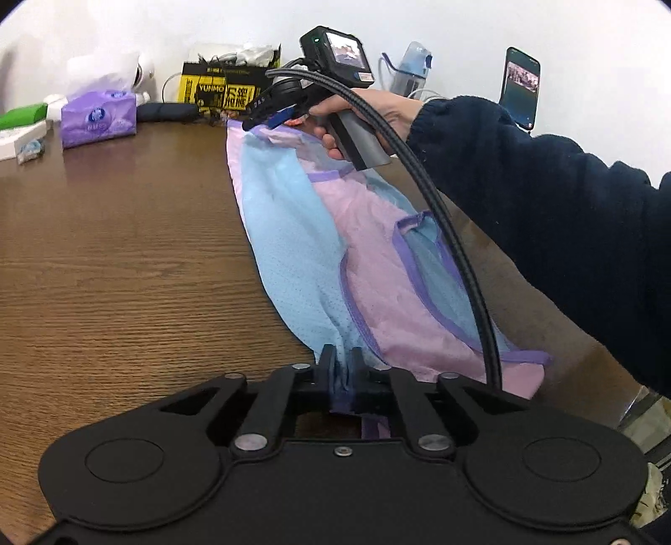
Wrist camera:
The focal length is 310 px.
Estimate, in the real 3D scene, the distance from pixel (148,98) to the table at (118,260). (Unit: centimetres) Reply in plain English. The actual distance between pixel (148,98) and the table at (118,260) is close to 53 centimetres.
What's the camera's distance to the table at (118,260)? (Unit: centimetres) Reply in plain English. The camera sees the table at (118,260) at a depth of 19 centimetres.
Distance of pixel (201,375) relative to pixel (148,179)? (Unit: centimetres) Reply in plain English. Taking depth into account, pixel (148,179) and pixel (201,375) are 26 centimetres apart.
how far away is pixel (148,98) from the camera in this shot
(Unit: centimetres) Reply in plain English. Pixel (148,98) appears at a camera distance of 49 centimetres.
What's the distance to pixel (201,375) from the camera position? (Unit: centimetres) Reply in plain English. The depth of pixel (201,375) is 15 centimetres.
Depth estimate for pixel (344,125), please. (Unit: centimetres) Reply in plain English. The camera is separated from pixel (344,125) by 33 centimetres.
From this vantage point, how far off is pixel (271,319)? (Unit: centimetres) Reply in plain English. The camera sees pixel (271,319) at a depth of 19 centimetres.
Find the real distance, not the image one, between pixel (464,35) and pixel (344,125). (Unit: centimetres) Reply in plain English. The Euclidean distance from pixel (464,35) to pixel (344,125) measures 62 centimetres.
